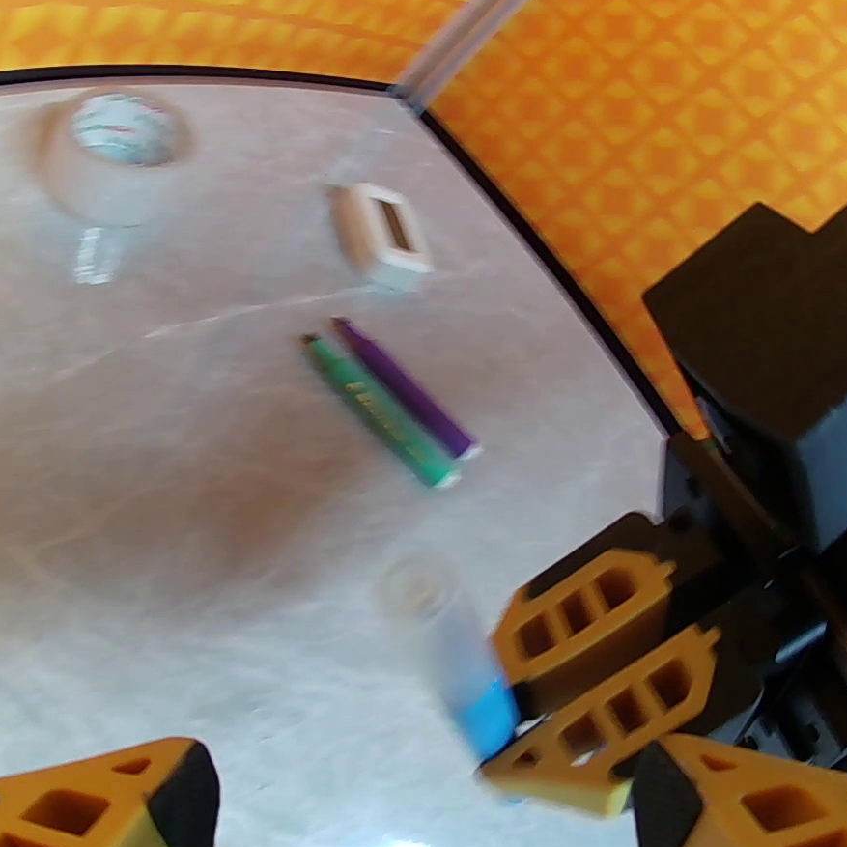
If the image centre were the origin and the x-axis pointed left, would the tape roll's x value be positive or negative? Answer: positive
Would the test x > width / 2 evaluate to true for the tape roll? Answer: no
